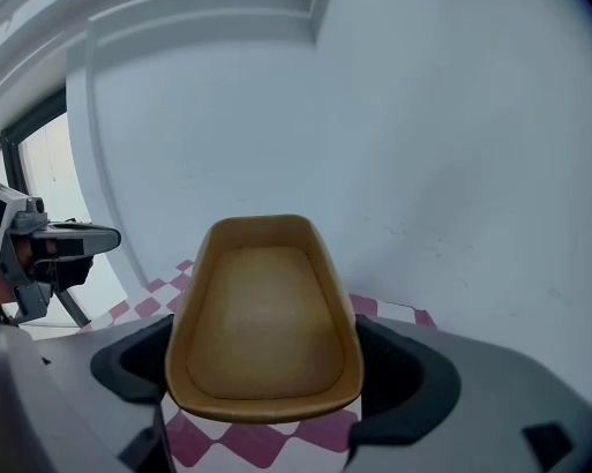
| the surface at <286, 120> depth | 62 centimetres |
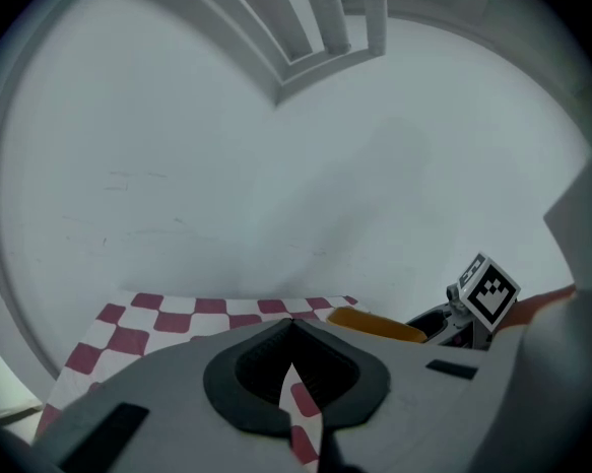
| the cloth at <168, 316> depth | 27 centimetres |
